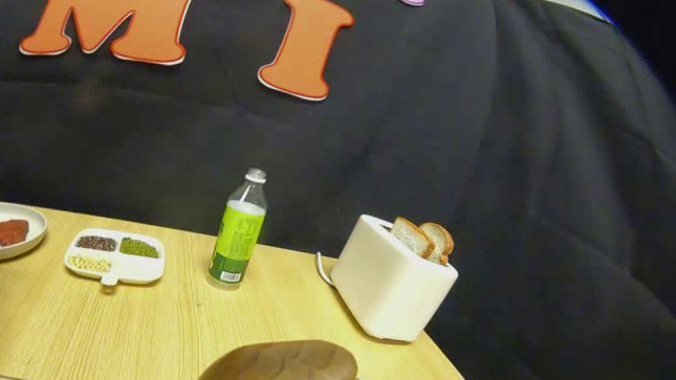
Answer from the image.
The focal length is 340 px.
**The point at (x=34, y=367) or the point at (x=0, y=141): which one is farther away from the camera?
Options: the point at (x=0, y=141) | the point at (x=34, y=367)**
the point at (x=0, y=141)

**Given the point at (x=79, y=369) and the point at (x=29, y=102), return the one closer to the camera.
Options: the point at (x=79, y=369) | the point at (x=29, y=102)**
the point at (x=79, y=369)

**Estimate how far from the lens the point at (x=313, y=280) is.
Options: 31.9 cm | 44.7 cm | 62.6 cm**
62.6 cm

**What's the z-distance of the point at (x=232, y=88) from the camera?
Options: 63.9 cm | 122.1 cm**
63.9 cm

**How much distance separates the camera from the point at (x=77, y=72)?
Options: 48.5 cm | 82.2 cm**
48.5 cm

